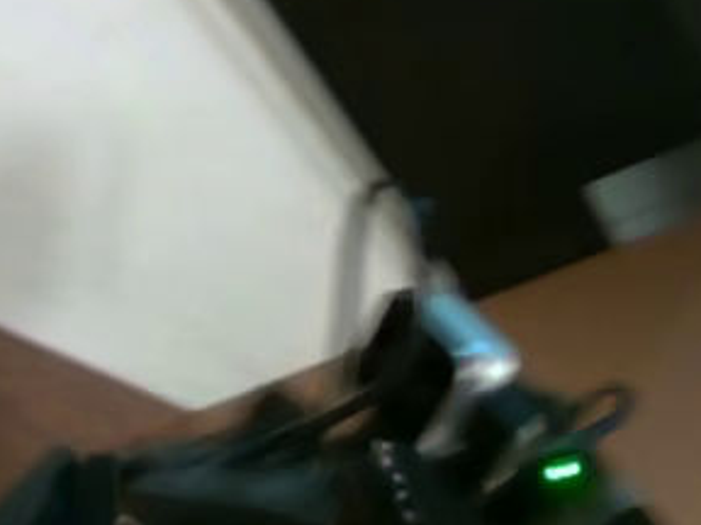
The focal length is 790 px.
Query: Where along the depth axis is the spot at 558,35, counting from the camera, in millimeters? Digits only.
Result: 969
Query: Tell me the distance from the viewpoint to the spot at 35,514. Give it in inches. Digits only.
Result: 2.8
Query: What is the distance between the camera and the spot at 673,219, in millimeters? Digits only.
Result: 941
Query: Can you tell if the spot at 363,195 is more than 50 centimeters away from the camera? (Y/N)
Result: Y.
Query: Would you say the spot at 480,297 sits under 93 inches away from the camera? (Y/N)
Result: Y.
